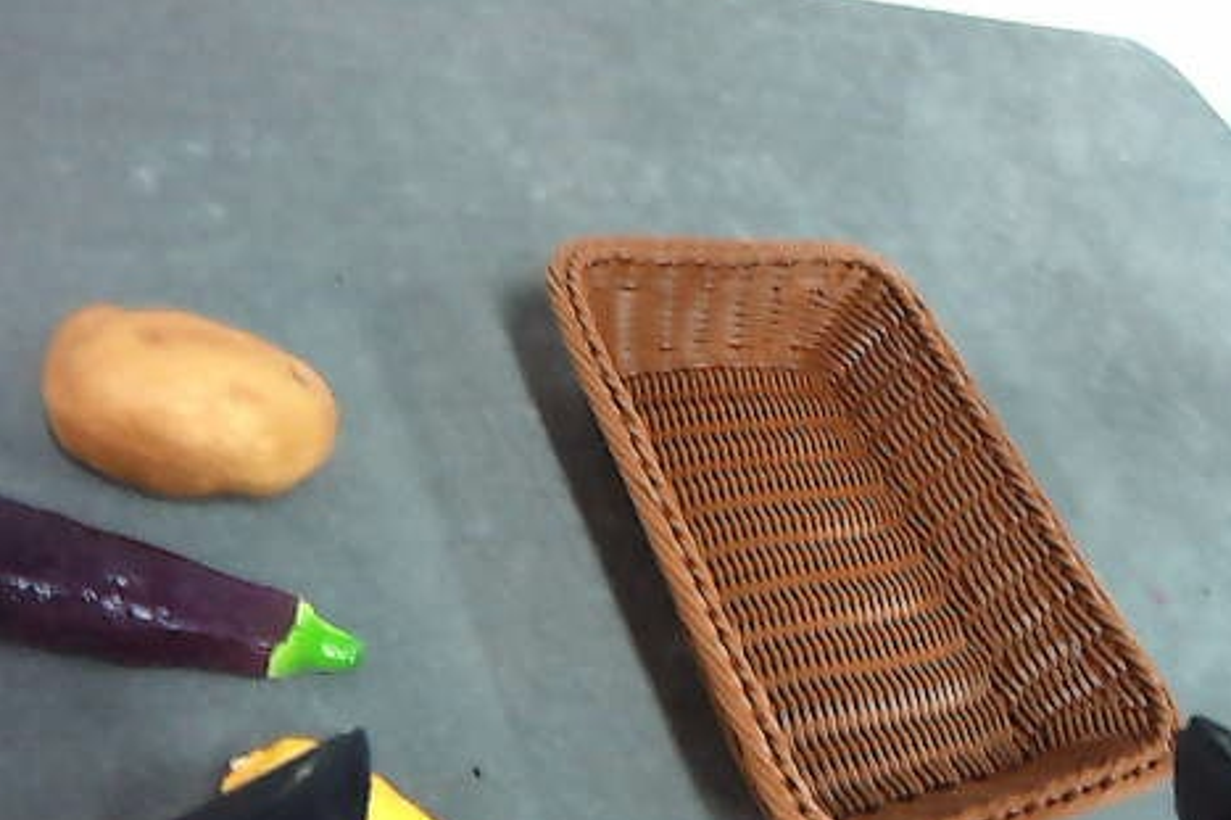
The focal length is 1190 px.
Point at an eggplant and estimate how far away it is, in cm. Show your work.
Position in the image: (3, 570)
Endpoints: (108, 657), (144, 544)
Span in the image = sqrt((144 - 108)**2 + (657 - 544)**2) = 119 px
True span ~ 3.6 cm
Distance = focal length * true span / span in the image = 1190 * 3.6 / 119 = 36.0 cm
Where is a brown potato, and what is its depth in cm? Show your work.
Position in the image: (172, 402)
Endpoints: (158, 492), (215, 322)
Span in the image = sqrt((215 - 158)**2 + (492 - 322)**2) = 179 px
True span ~ 6.2 cm
Distance = focal length * true span / span in the image = 1190 * 6.2 / 179 = 41.2 cm
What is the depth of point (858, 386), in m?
0.605
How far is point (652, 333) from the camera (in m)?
0.556
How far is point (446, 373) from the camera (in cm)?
52.3
